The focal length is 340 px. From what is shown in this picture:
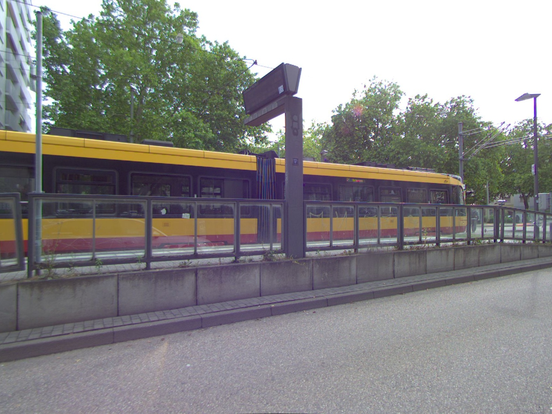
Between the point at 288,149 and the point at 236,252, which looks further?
the point at 288,149

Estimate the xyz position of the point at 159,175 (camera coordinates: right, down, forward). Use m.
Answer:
(-3.75, -0.96, 10.96)

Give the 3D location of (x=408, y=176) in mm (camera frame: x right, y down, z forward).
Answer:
(6298, -1388, 16030)

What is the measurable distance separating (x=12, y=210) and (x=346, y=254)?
4.87 meters

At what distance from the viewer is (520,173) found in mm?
70289

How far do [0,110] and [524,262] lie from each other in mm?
38828

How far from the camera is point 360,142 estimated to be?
53.9m

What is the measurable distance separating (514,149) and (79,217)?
304ft

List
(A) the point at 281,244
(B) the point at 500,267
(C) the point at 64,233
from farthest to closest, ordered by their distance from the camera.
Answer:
(C) the point at 64,233
(B) the point at 500,267
(A) the point at 281,244

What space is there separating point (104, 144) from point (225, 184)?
510 cm

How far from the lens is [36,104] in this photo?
160 inches

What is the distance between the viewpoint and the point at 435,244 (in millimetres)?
7539

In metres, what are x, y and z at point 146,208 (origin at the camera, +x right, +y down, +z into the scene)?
(-1.71, 0.01, 4.50)

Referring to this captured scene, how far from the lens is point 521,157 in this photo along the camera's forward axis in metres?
78.6

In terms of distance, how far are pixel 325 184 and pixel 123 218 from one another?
750 centimetres

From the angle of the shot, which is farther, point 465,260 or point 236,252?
point 465,260

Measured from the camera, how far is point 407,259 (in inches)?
275

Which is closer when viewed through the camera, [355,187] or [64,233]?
[64,233]

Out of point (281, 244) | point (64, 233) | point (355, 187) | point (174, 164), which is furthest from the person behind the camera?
point (355, 187)

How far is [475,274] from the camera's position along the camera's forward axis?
7353mm

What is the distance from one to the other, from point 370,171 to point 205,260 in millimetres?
11111

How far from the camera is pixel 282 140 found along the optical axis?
565 cm

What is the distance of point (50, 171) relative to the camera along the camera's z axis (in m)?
8.82
